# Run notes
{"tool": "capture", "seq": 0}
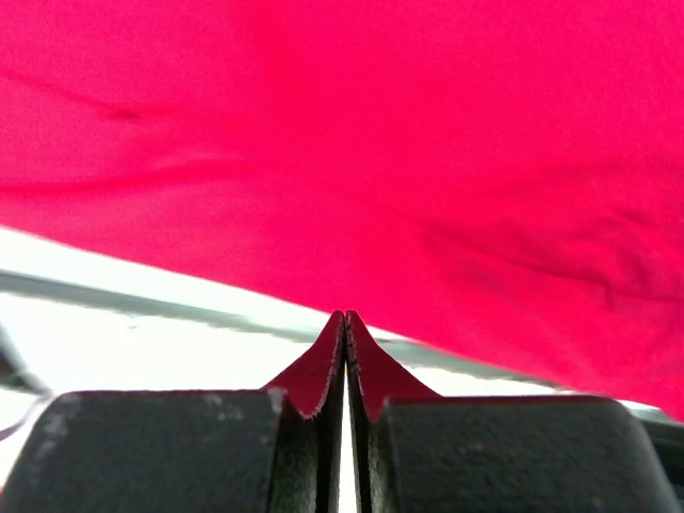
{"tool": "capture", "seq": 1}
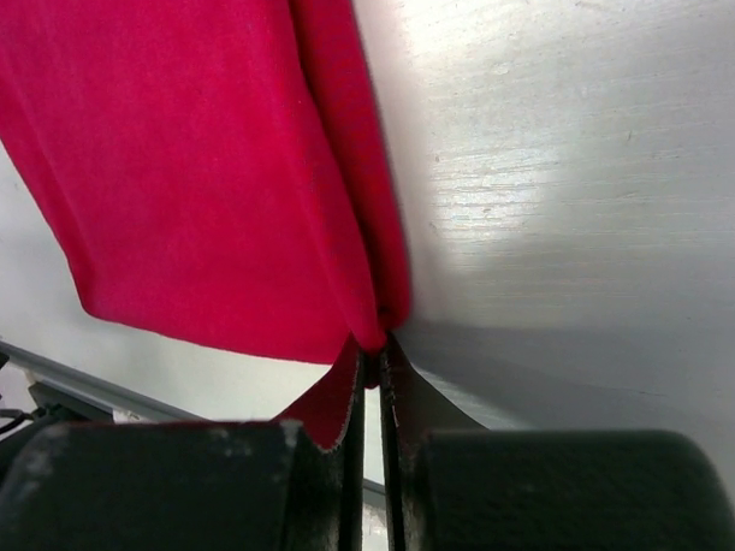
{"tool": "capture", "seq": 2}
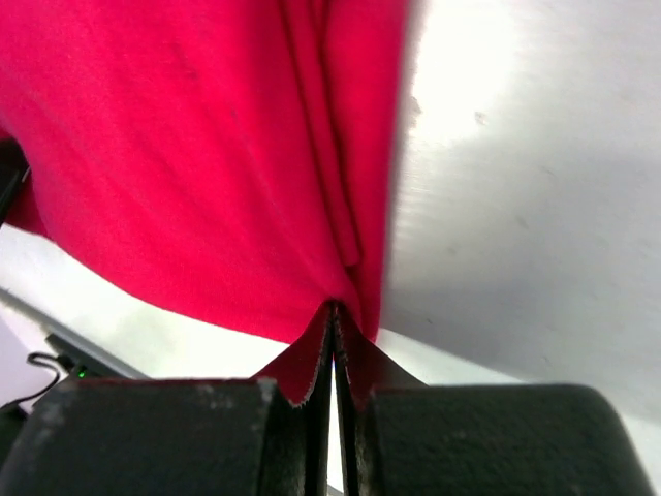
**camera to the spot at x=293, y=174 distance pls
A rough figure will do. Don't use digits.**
One hundred eleven millimetres.

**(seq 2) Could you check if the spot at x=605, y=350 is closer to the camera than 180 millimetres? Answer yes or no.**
Yes.

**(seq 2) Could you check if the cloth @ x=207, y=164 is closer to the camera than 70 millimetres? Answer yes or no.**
No.

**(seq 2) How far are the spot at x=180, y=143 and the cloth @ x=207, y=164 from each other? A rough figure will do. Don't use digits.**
Twelve millimetres.

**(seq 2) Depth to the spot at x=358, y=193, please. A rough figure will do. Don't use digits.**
One hundred twelve millimetres.

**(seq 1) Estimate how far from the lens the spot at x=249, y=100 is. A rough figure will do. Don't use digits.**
One hundred thirty-three millimetres.

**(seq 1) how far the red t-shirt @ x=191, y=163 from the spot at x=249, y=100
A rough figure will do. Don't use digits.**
Thirty-nine millimetres.

